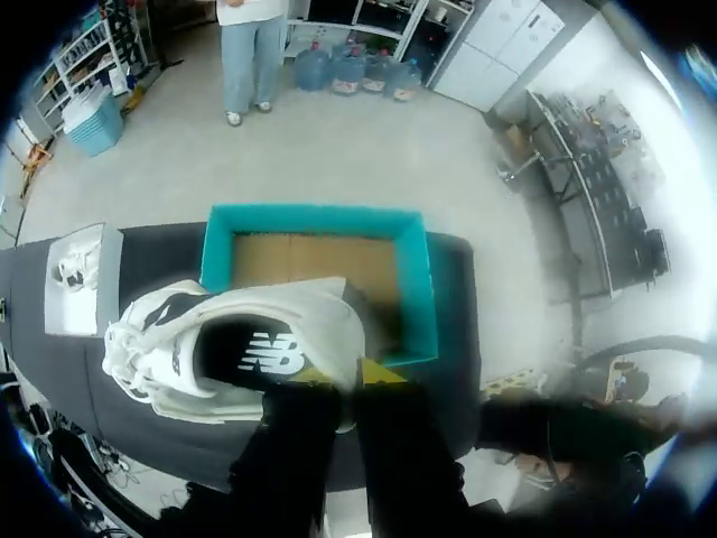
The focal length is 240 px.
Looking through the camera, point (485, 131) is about 2018 mm away.
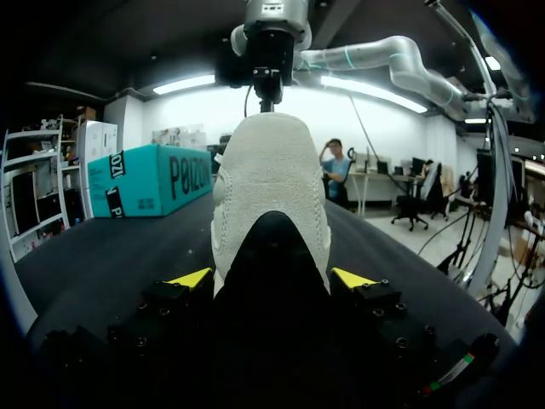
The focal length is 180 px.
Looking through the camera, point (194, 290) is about 76 mm away.
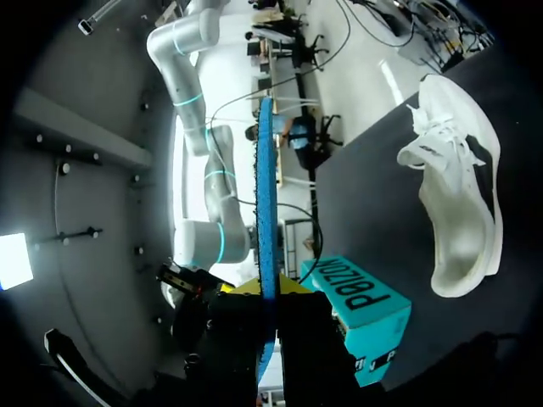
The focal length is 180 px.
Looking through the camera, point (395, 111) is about 270 mm away.
